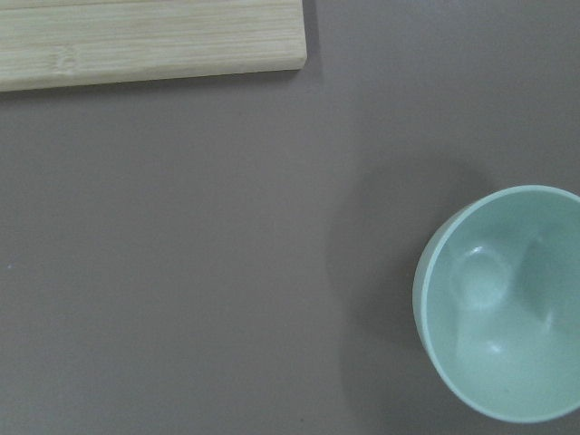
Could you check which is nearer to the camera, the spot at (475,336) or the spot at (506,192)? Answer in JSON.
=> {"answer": "spot at (506,192)"}
